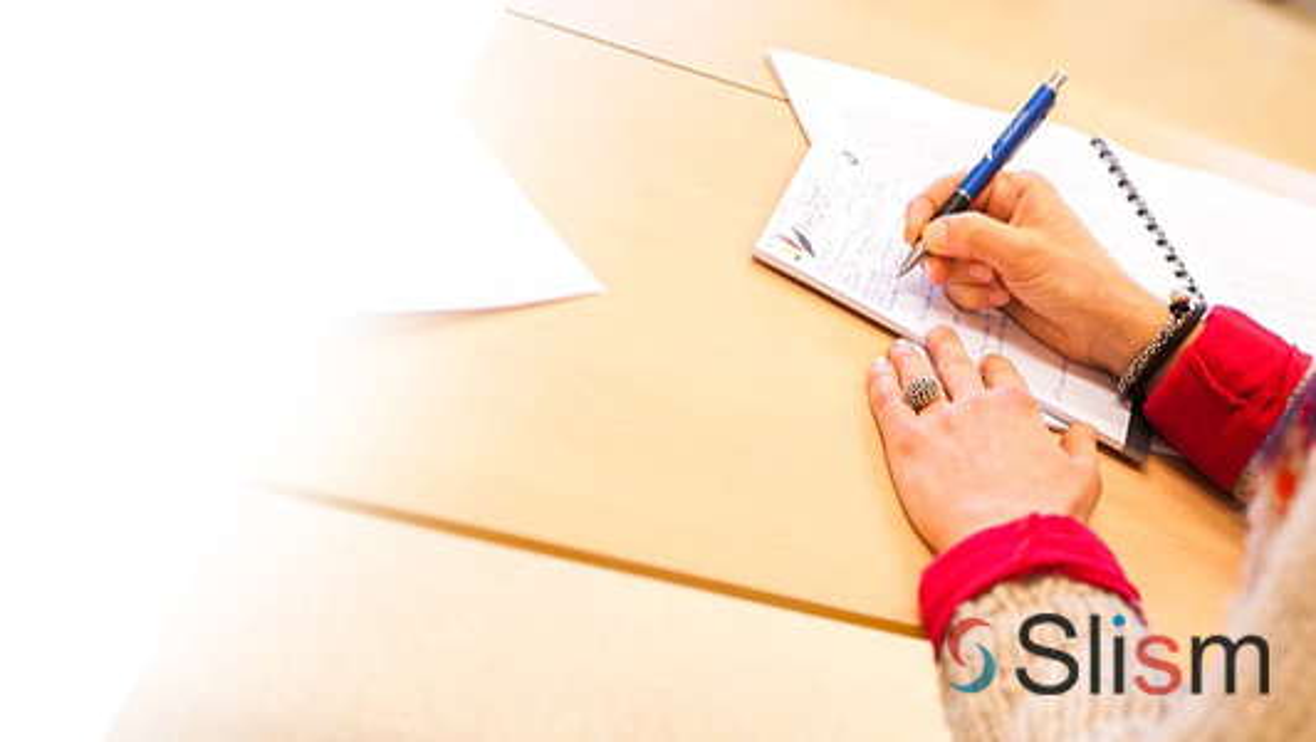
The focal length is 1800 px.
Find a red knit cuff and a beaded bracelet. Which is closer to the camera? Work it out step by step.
Red knit cuff: pixel (1017, 562), depth ≈ 74.7 cm
Beaded bracelet: pixel (1158, 349), depth ≈ 88.5 cm
Depths: 74.7 < 88.5
Closer to the camera: red knit cuff
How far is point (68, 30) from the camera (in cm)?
100.7
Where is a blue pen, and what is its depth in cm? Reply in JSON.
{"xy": [995, 157], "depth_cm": 90.4}
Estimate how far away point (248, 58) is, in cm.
102.9
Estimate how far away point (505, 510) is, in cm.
73.8
